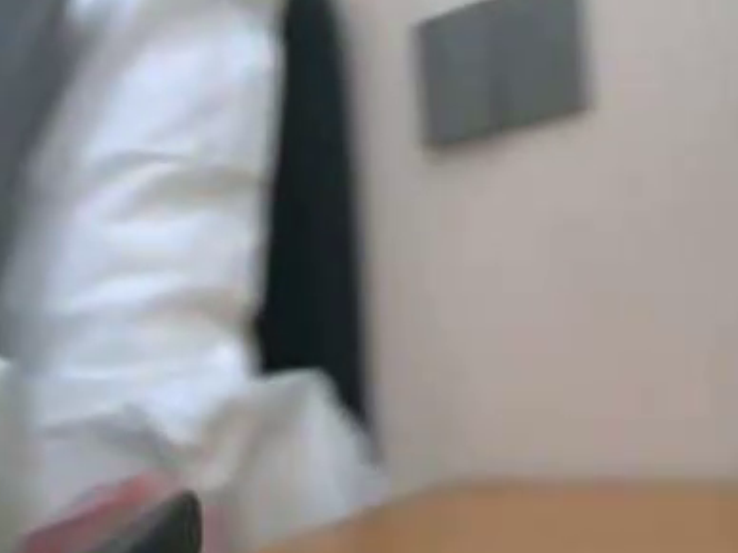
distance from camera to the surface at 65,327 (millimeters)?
That's 786 mm.
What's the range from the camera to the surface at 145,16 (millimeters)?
851 mm or so.
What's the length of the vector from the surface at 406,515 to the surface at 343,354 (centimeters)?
The distance is about 19.9 cm.
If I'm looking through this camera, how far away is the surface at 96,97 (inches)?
It's about 32.9 in away.
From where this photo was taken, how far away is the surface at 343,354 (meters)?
0.914 m, roughly.
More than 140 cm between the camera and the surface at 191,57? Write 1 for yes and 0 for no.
0
